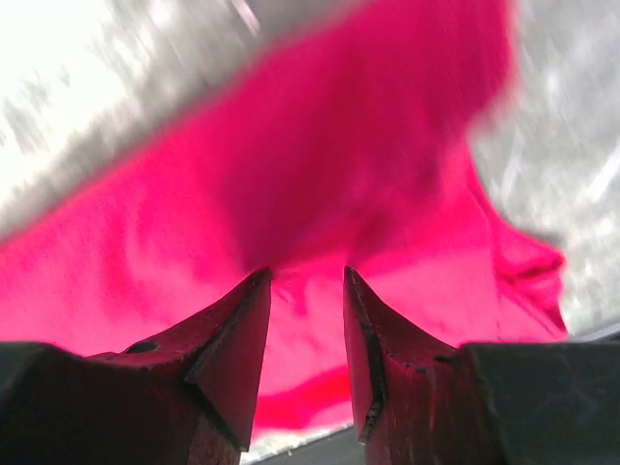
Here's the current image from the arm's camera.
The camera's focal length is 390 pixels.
quick q: pixel column 395, row 97 under 6 cm from the cam?
no
Where along the depth axis is pixel column 145, row 252, counting from the camera? Give it in centimeters. Digits only.
14.4
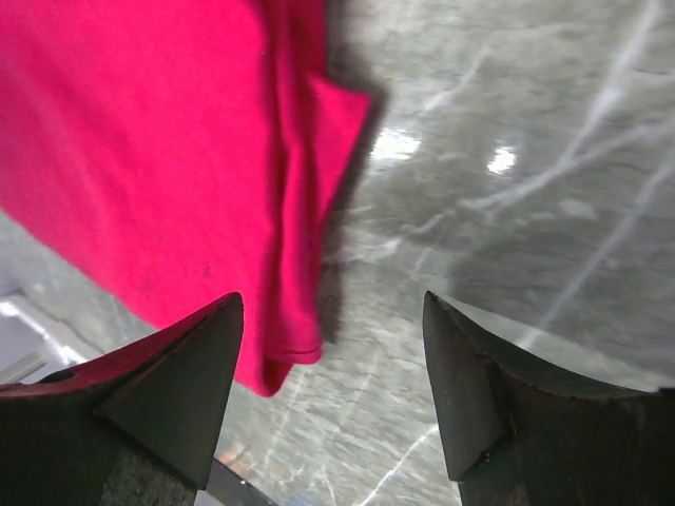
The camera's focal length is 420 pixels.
quick q: pixel column 184, row 435 under 21 cm from the cam?
yes
Where along the depth axis is pixel column 336, row 71, counting from the camera? Give it in centimeters. Digits only.
13.3
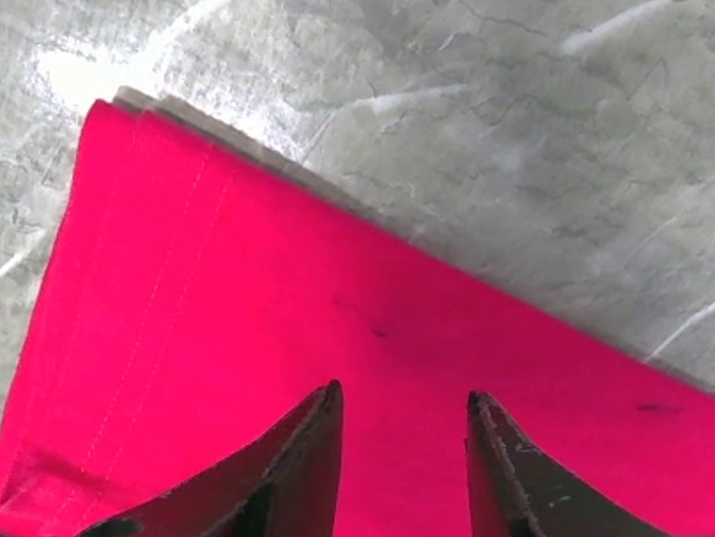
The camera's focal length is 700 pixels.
quick q: pixel column 568, row 208 under 20 cm from the cam?
yes
Where along the depth axis is pixel column 131, row 16, counting from the camera? Give it in centimeters. Digits only.
15.3
